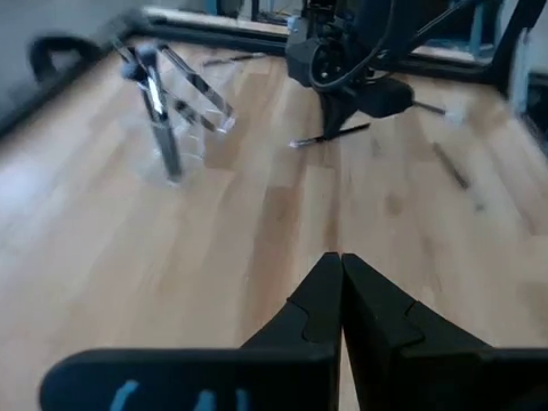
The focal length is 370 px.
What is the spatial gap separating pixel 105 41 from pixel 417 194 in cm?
59.1

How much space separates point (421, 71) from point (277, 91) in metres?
0.311

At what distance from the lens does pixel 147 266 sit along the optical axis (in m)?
0.347

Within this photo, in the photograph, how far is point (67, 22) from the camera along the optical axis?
10.191ft

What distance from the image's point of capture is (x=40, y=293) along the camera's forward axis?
32.2 cm

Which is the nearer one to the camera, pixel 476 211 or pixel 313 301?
pixel 313 301

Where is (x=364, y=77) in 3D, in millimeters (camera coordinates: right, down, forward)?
(108, -152, 429)

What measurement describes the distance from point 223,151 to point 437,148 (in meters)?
0.307

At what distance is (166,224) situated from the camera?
387 millimetres

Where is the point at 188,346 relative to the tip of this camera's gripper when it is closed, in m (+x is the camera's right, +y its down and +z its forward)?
(-0.086, 0.089, 0.184)

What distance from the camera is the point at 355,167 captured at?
0.477 meters

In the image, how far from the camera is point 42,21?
3072mm

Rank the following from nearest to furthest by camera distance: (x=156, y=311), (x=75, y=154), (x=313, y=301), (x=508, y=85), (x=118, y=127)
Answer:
(x=313, y=301) → (x=156, y=311) → (x=75, y=154) → (x=118, y=127) → (x=508, y=85)

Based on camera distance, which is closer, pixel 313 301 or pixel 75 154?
pixel 313 301

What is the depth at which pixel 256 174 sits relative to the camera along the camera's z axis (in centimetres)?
45.6

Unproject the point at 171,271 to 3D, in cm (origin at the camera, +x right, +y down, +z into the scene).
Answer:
(-9.1, 5.9, 34.4)

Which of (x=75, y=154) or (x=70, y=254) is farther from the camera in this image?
(x=75, y=154)

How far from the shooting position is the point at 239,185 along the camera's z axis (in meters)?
0.438

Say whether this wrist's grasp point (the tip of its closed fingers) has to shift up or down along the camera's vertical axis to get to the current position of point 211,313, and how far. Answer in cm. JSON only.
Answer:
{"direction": "down", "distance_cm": 7.0}

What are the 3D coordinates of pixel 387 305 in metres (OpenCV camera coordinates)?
(0.022, 0.020, 0.071)

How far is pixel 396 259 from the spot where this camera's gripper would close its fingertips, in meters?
0.278

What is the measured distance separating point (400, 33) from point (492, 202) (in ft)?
0.779

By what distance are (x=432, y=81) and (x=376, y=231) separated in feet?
1.510

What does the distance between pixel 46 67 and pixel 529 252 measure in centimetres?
73.6

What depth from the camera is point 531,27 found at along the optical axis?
620 mm

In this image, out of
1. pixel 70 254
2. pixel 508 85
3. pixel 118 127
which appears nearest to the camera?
pixel 70 254

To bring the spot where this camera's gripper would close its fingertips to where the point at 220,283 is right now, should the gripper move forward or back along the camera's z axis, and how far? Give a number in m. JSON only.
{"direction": "forward", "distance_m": 0.228}
